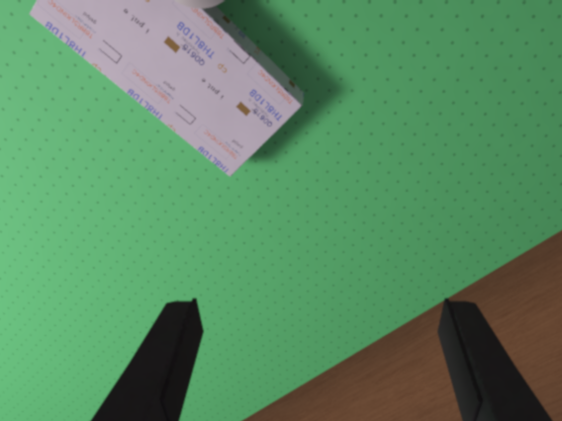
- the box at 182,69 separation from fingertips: 40 cm
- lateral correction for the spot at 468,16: Right
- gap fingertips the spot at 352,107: 42 cm
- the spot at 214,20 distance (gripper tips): 38 cm
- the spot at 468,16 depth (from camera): 43 cm
